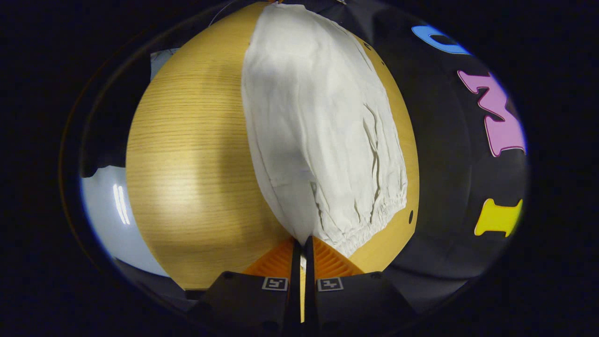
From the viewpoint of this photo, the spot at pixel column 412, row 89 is 18 inches away.
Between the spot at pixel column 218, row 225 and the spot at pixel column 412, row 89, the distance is 35 inches.
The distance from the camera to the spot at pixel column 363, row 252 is 8 inches.
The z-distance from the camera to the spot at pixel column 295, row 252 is 4 inches.
